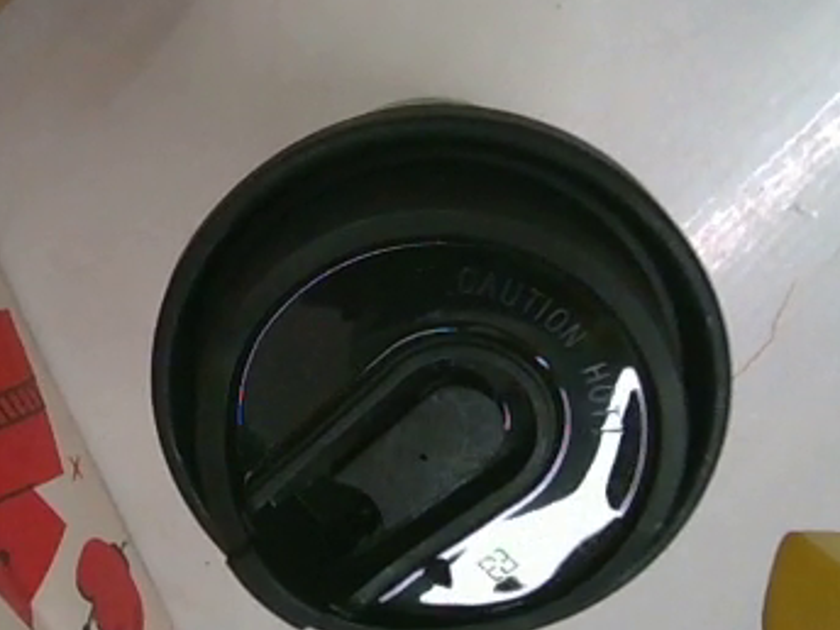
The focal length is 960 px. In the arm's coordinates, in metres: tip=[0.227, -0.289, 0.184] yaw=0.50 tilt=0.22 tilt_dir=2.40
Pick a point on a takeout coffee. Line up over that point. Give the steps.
Takeout coffee: pixel (440, 362)
Where the gripper would land: (374, 404)
Gap right in the image ≈ 0.009 m
Gap up in the image ≈ 0.006 m
Image right, in the arm's axes = (cos(yaw), sin(yaw)) = (cos(0.50), sin(0.50)) = (0.878, 0.479)
Image up, in the arm's axes = (-sin(yaw), cos(yaw)) = (-0.479, 0.878)
Move = gap right × image right + gap up × image up = 0.009 × (0.878, 0.479) + 0.006 × (-0.479, 0.878) = (0.005, 0.010) m
Target = tip + move = (0.227, -0.289) + (0.005, 0.010) = (0.232, -0.279) m
Length of the move = √(0.005² + 0.010²) = 0.011 m
Lined up to begin with (within 0.02 m)? 0.011 < 0.02, so yes
